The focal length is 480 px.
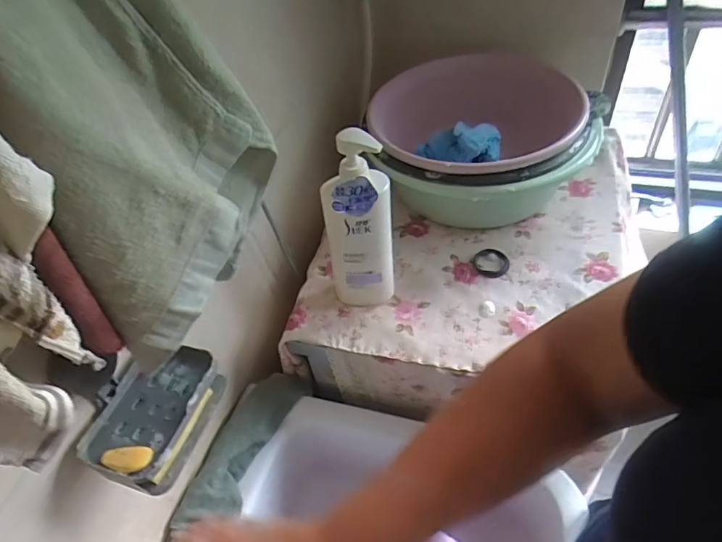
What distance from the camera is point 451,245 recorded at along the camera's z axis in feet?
2.60

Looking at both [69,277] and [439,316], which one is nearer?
[69,277]

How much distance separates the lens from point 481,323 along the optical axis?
0.68 metres

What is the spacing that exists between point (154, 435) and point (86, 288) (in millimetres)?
172

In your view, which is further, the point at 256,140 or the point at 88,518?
the point at 88,518

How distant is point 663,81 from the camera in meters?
1.42

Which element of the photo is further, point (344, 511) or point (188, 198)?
point (188, 198)

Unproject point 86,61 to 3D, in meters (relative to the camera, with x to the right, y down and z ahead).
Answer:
(-0.186, -0.142, 0.326)

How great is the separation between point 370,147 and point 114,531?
508 millimetres

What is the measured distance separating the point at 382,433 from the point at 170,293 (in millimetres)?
445

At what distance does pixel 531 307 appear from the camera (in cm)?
69.1

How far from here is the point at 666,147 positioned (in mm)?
1111

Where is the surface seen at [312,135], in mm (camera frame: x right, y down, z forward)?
(-102, -282, 1004)

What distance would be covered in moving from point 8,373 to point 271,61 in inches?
28.36

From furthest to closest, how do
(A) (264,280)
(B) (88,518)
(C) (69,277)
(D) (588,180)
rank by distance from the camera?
(D) (588,180)
(A) (264,280)
(B) (88,518)
(C) (69,277)

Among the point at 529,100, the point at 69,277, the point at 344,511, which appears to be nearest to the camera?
the point at 344,511

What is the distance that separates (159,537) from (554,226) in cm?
72.7

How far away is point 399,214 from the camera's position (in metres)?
0.84

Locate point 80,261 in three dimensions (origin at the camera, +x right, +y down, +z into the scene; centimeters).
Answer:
(-20.6, -0.7, 35.2)

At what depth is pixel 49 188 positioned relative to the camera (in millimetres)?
287

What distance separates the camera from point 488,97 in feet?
3.19

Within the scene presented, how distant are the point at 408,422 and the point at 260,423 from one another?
217 millimetres

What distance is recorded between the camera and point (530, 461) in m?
0.32
